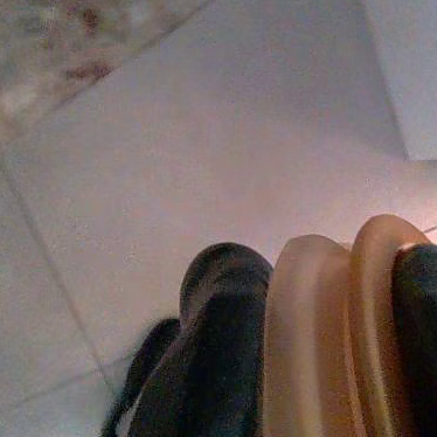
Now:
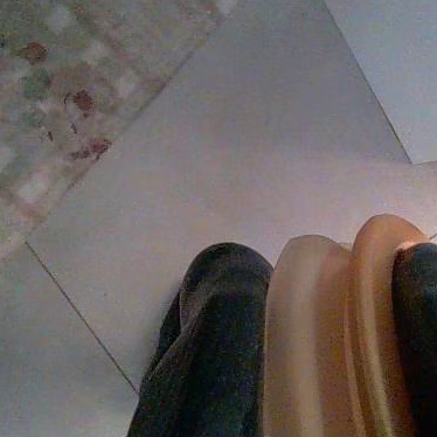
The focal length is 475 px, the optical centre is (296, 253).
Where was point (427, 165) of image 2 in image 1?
[421, 164]
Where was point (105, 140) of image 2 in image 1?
[106, 66]
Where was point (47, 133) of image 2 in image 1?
[44, 44]
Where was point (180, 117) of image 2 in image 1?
[189, 60]
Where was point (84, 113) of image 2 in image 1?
[89, 33]
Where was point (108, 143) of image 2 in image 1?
[108, 69]
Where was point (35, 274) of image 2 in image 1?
[1, 189]
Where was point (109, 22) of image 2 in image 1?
out of view
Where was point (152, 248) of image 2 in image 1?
[132, 188]
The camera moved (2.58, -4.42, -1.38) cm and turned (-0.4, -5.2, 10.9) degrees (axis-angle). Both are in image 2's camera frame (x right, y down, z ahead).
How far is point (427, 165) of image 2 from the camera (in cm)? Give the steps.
Same point in image 1: (421, 164)
Lens distortion: small
With the camera's turn undone = (421, 164) rotated by (0.4, 5.2, -10.9) degrees = (448, 131)
Shift in y = 131 - 165 = -34 px
Pixels from centre = 131 - 253 = -122 px
Depth = (focal length · move down - pixels from centre · move ahead) / shift = (475 · (-4.42) - (-122) · (-1.38)) / (-34) = (-2099.5 - 168.36) / (-34) = -2267.86 / (-34) = 66.7 cm
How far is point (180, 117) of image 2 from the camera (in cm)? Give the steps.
Same point in image 1: (189, 60)
Lens distortion: small
With the camera's turn undone = (189, 60) rotated by (0.4, 5.2, -10.9) degrees = (199, 79)
Shift in y = 79 - 117 = -38 px
Pixels from centre = 79 - 253 = -174 px
Depth = (focal length · move down - pixels from centre · move ahead) / shift = (475 · (-4.42) - (-174) · (-1.38)) / (-38) = (-2099.5 - 240.12) / (-38) = -2339.62 / (-38) = 61.6 cm
